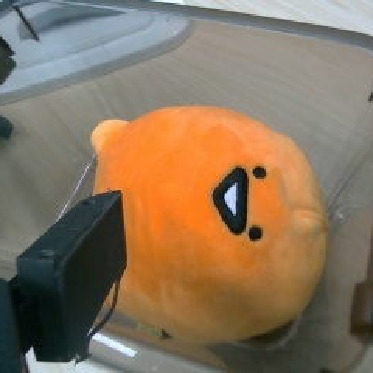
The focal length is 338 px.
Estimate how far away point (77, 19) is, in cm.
21.3
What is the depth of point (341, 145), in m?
0.282
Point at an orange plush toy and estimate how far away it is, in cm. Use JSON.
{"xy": [204, 226], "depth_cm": 13.7}
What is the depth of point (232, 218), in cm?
13.8
